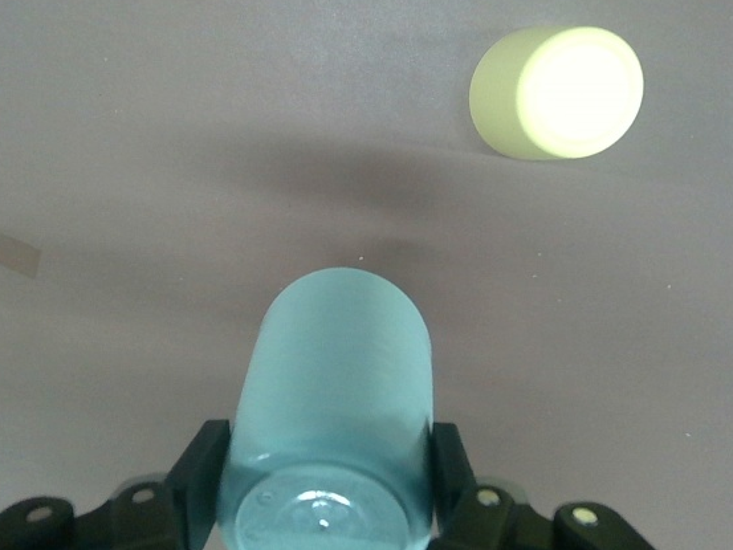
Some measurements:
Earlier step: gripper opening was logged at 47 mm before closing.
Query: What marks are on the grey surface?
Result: The grey surface has small, scattered white specks.
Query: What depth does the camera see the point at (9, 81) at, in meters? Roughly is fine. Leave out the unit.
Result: 0.31
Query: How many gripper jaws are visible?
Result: Two gripper jaws are visible.
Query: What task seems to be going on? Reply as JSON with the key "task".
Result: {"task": "gripping a cup and moving it near another cup"}
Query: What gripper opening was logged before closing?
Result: The logged gripper opening was 47 mm.
